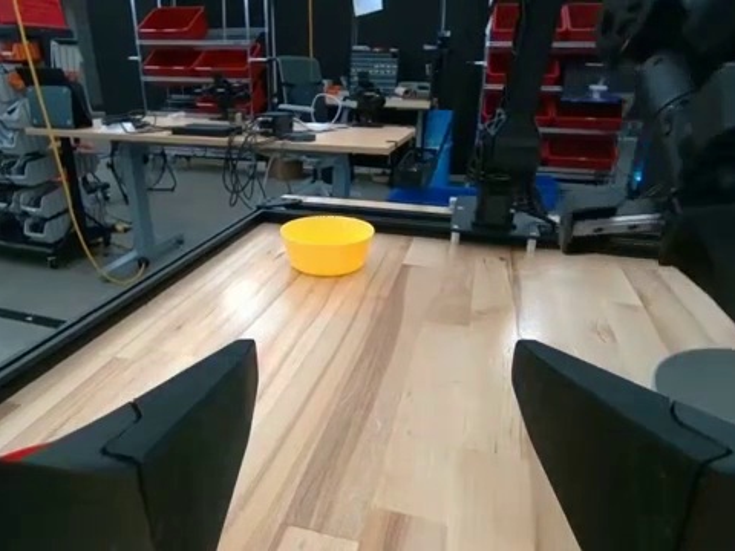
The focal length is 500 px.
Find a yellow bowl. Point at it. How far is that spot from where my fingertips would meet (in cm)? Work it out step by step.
Where the fingertips would meet: at (390, 366), depth ≈ 11.0 cm
Yellow bowl: at (320, 251), depth ≈ 58.9 cm
Ahead = object depth − fingertip depth = 58.9 − 11.0 = 47.9 cm
Right of the fingertips ≈ -3.8 cm
Down from the fingertips ≈ -5.2 cm
Total distance = √(ahead² + right² + down²) = √(47.9² + (-3.8)² + (-5.2)²) = 48.3 cm
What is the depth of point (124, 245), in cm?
306.0
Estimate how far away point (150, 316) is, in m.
0.503
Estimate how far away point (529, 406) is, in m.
0.099
